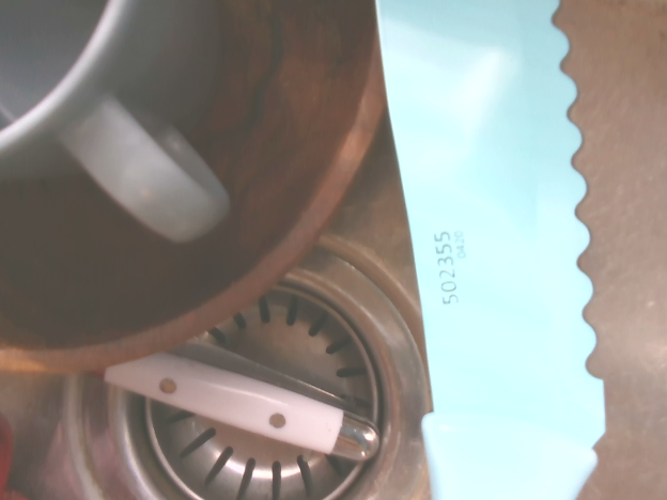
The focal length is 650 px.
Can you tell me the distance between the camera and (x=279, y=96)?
189 millimetres

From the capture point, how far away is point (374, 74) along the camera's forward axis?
14.8 centimetres

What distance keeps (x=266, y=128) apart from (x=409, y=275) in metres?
0.06

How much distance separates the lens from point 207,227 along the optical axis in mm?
137

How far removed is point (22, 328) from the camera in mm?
167

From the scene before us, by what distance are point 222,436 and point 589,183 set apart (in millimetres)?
141

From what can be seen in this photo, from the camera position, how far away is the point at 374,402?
0.675ft

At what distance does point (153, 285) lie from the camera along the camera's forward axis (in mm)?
182

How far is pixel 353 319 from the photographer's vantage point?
0.673ft

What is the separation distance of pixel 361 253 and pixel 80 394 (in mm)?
101

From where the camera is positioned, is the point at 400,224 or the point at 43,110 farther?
the point at 400,224

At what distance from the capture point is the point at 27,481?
0.21m

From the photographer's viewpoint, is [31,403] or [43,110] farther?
[31,403]

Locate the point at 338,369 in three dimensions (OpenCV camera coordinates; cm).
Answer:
(0.2, 3.9, 21.1)

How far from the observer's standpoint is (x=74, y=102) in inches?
4.36

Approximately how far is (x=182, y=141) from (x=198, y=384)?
8.7 centimetres

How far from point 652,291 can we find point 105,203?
0.543ft

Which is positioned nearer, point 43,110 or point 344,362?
point 43,110

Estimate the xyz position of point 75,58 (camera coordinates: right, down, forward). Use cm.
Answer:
(-7.4, -5.5, 18.7)

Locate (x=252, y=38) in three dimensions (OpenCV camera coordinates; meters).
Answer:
(-0.024, -0.062, 0.191)

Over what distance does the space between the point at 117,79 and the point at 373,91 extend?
0.06 m
